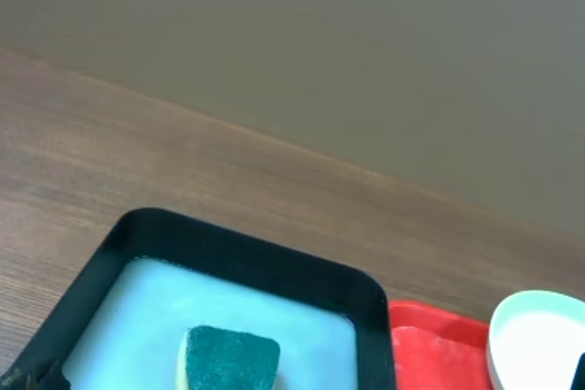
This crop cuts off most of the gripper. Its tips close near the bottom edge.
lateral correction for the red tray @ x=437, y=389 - right 81 mm
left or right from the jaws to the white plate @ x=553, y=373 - right
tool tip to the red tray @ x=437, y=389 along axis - 183 mm
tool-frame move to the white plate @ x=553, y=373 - right 180 mm, then down 215 mm, then forward 218 mm
